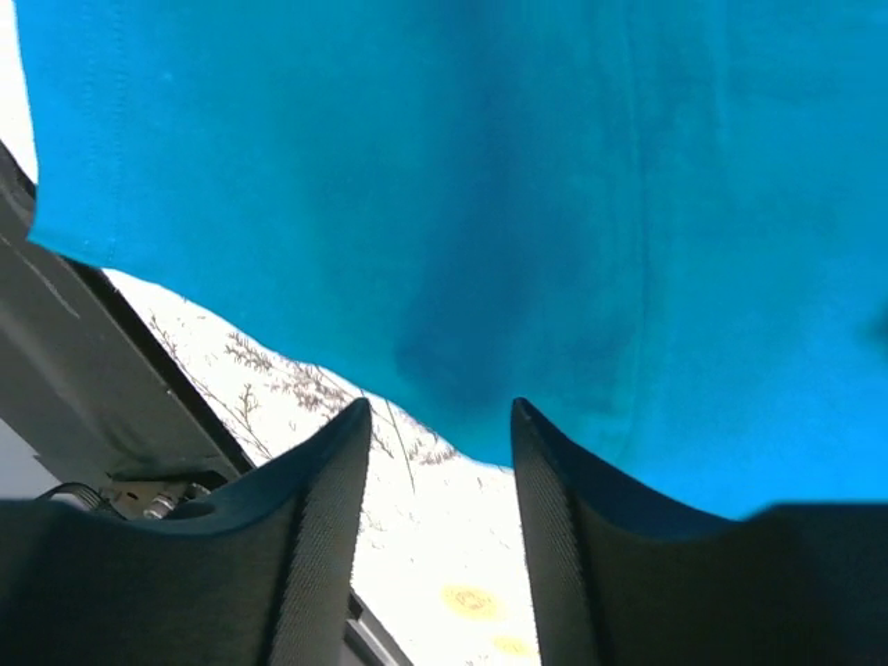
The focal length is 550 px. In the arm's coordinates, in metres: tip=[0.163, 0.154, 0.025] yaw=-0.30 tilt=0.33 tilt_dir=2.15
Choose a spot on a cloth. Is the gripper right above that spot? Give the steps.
Cloth: pixel (605, 211)
Spot straight below the gripper: (453, 374)
Error right in the picture: about 0.035 m
Error up in the picture: about 0.057 m
Picture right, in the arm's axes = (cos(yaw), sin(yaw)) = (cos(-0.30), sin(-0.30)) = (0.955, -0.296)
Picture up, in the arm's axes = (-sin(yaw), cos(yaw)) = (0.296, 0.955)
Move = error right * picture right + error up * picture up = 0.035 * (0.955, -0.296) + 0.057 * (0.296, 0.955) = (0.050, 0.044) m
Target = tip + move = (0.163, 0.154) + (0.050, 0.044) = (0.213, 0.198) m
Distance to move = sqrt(0.050^2 + 0.044^2) = 0.067 m
Lined up (within 0.02 m)? 0.067 >= 0.02, so no
